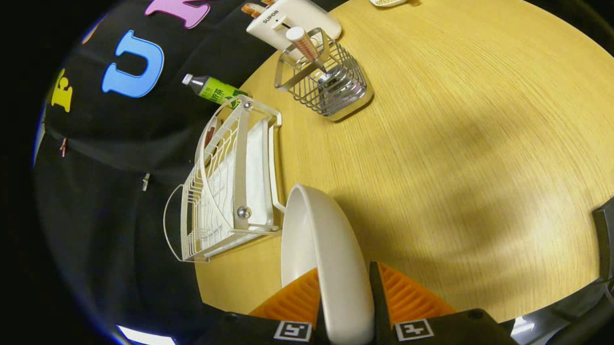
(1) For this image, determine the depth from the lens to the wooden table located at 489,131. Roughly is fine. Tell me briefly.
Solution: The depth is 13 centimeters.
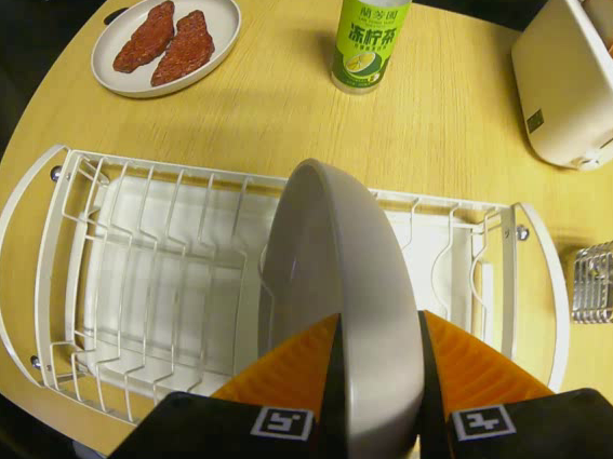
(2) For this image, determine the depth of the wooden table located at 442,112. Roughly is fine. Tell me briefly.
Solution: The depth is 36 centimeters.
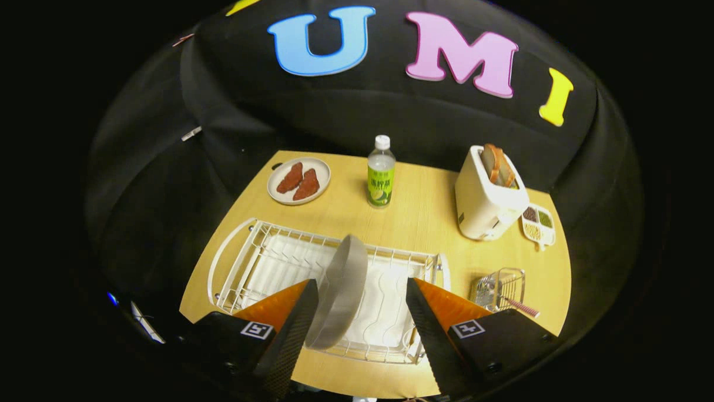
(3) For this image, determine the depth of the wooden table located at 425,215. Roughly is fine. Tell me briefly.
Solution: The depth is 46 centimeters.
